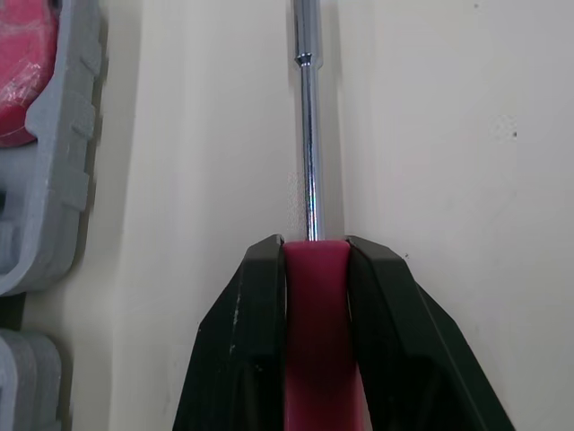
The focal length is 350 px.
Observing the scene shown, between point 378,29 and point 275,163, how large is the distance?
56 mm

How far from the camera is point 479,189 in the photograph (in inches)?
3.95

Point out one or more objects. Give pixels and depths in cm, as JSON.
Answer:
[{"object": "screwdriver", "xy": [309, 179], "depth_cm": 10.3}]

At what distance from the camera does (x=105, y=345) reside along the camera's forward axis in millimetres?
104

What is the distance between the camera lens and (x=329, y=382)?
0.084 m

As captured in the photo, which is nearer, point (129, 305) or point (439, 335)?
point (439, 335)

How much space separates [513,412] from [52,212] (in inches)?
5.38

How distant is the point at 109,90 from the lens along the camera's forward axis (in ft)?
0.407

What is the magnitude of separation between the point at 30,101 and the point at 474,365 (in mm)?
140

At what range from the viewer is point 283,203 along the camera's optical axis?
10.7cm

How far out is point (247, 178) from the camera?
11.0 cm

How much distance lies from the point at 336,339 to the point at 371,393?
15 millimetres

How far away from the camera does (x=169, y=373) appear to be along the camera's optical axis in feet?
0.331

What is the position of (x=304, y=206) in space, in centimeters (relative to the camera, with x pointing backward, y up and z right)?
(-10.4, 0.4, 0.5)

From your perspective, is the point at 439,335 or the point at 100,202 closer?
the point at 439,335

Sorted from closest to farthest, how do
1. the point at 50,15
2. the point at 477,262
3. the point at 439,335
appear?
the point at 439,335, the point at 477,262, the point at 50,15

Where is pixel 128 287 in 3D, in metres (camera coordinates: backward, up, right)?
(-0.108, -0.021, -0.049)

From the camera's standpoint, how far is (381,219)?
4.01 inches
